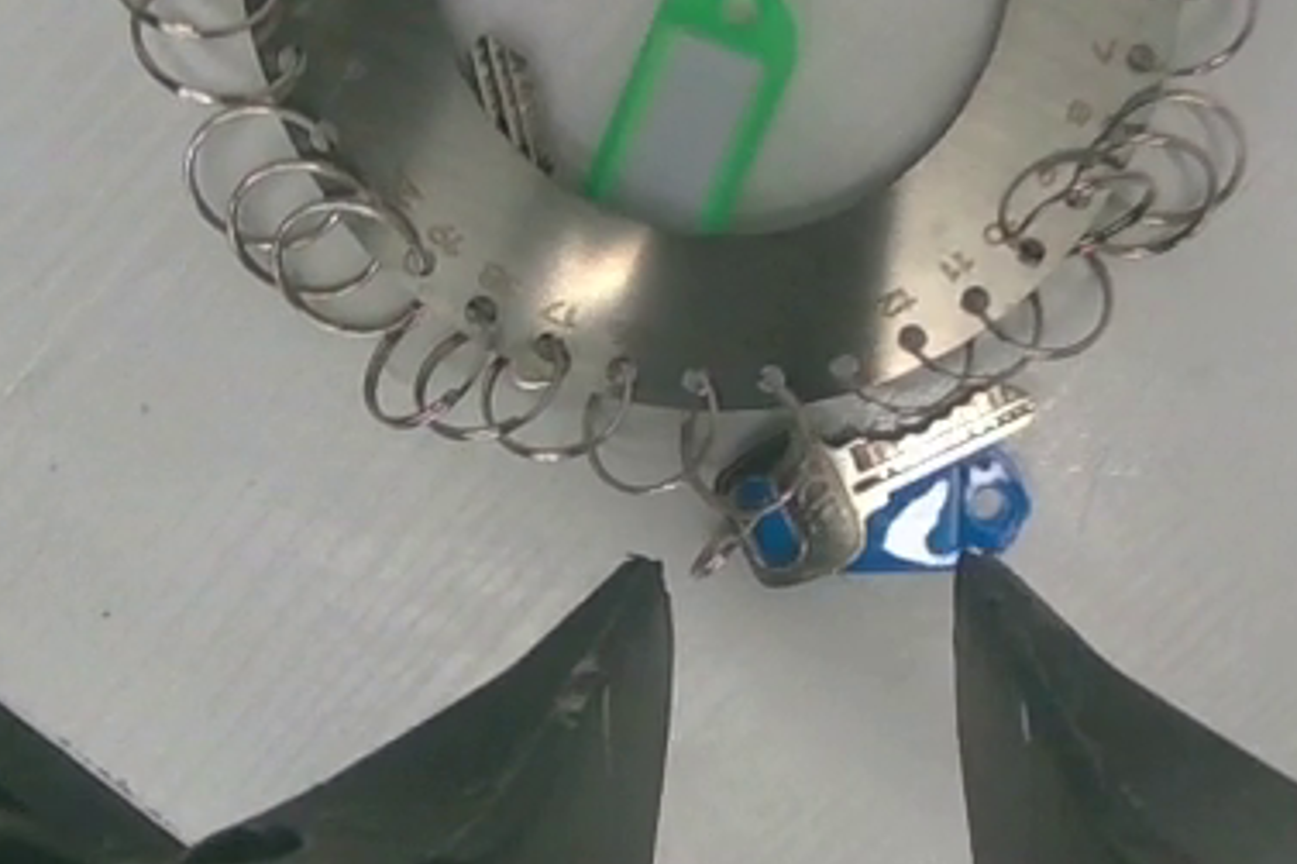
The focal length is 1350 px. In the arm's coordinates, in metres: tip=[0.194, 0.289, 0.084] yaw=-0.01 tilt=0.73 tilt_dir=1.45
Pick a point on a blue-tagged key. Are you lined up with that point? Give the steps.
Blue-tagged key: at (889, 493)
Where the gripper would land, going straight down: (775, 473)
Gap right in the picture: about 0.018 m
Gap up in the picture: about -0.004 m
Picture right, in the arm's axes = (cos(yaw), sin(yaw)) = (cos(-0.01), sin(-0.01)) = (1.000, -0.010)
Picture up, in the arm's axes = (-sin(yaw), cos(yaw)) = (0.010, 1.000)
Move = gap right * picture right + gap up * picture up = 0.018 * (1.000, -0.010) + (-0.004) * (0.010, 1.000) = (0.018, -0.004) m
New position = tip + move = (0.194, 0.289) + (0.018, -0.004) = (0.212, 0.285) m
Length of the move = sqrt(0.018^2 + (-0.004)^2) = 0.018 m
Lined up (within 0.02 m)? 0.018 < 0.02, so yes
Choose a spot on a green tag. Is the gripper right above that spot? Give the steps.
Green tag: at (689, 91)
Where the gripper would land, going straight down: (775, 473)
Gap right in the picture: about -0.013 m
Gap up in the picture: about 0.059 m
Picture right, in the arm's axes = (cos(yaw), sin(yaw)) = (cos(-0.01), sin(-0.01)) = (1.000, -0.010)
Picture up, in the arm's axes = (-sin(yaw), cos(yaw)) = (0.010, 1.000)
Move = gap right * picture right + gap up * picture up = -0.013 * (1.000, -0.010) + 0.059 * (0.010, 1.000) = (-0.012, 0.059) m
New position = tip + move = (0.194, 0.289) + (-0.012, 0.059) = (0.182, 0.348) m
Length of the move = sqrt((-0.012)^2 + 0.059^2) = 0.060 m
Lined up (within 0.02 m)? 0.060 >= 0.02, so no
